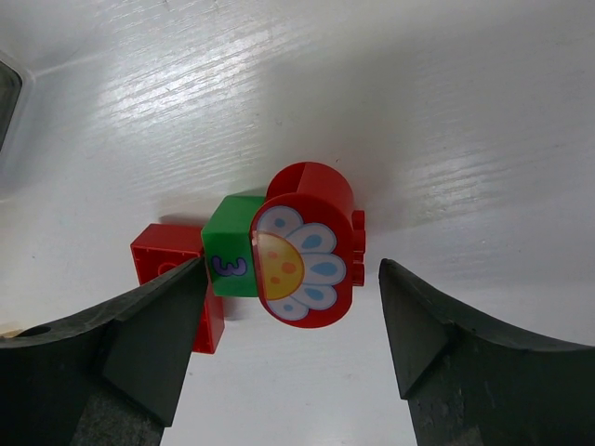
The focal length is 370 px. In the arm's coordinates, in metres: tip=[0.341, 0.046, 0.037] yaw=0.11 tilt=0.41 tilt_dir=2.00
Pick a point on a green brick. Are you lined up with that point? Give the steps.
Green brick: pixel (226, 232)
Spot straight below the gripper: (291, 267)
Gap right in the image ~ -0.022 m
Gap up in the image ~ 0.020 m
Image right, in the arm's axes = (cos(yaw), sin(yaw)) = (cos(0.11), sin(0.11)) = (0.994, 0.110)
Image up, in the arm's axes = (-sin(yaw), cos(yaw)) = (-0.110, 0.994)
Move = gap right * image right + gap up * image up = -0.022 * (0.994, 0.110) + 0.020 * (-0.110, 0.994) = (-0.024, 0.017) m
Target = tip + move = (0.341, 0.046) + (-0.024, 0.017) = (0.317, 0.063) m
Distance to move = sqrt((-0.024)**2 + 0.017**2) = 0.029 m
Lined up (within 0.02 m)? 0.029 >= 0.02, so no
